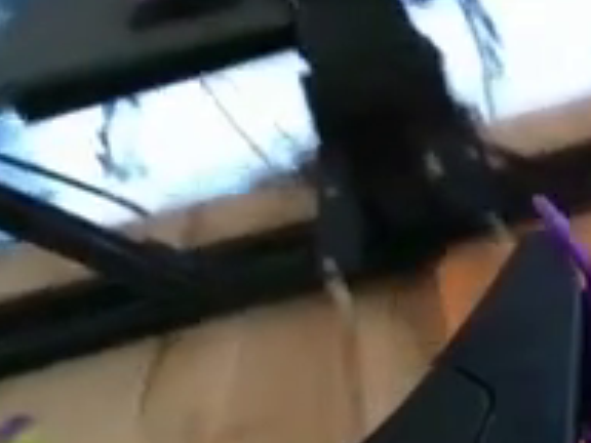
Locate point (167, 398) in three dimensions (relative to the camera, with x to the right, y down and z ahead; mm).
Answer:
(-69, 101, 624)

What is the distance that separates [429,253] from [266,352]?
11.6cm

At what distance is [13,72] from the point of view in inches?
42.86

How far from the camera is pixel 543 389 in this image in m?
0.070

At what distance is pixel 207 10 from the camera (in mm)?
1082

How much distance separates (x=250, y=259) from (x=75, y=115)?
1.483 feet

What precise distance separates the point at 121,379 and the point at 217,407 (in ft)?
0.275

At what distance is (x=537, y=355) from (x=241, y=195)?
2.465 ft

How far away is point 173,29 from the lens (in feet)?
3.516

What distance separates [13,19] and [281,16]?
40.5 cm

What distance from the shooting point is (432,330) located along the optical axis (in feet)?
1.939

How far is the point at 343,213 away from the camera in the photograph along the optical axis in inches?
26.04

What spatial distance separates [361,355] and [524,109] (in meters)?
0.301

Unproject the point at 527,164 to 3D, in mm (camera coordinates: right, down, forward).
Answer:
(164, -39, 693)

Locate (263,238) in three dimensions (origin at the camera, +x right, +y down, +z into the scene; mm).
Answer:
(-19, 11, 718)

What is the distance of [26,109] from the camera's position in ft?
3.527

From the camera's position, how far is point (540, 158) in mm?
697

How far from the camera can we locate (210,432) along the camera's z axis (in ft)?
1.906
